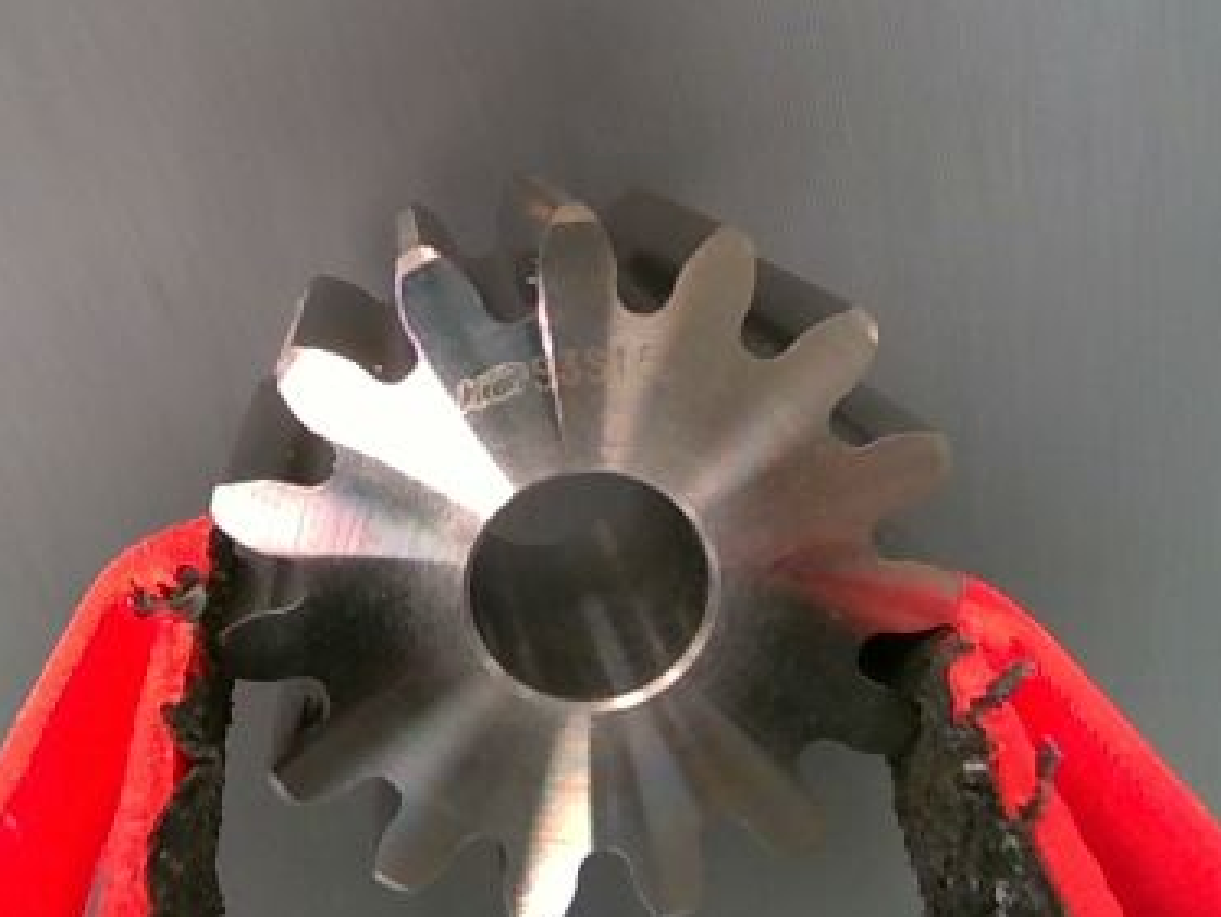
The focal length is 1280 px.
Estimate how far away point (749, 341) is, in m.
0.083
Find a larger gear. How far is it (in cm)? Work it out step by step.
Pixel: (579, 569)
Edges: (247, 431), (869, 680)
Span in pixels = sqrt((869 - 247)^2 + (680 - 431)^2) = 670 px
Physical span ≈ 4.4 cm
Distance from the camera = focal length * physical span / span in pixels = 1280 * 4.4 / 670 = 8.4 cm
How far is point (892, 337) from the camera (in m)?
0.152
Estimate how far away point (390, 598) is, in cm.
8.1
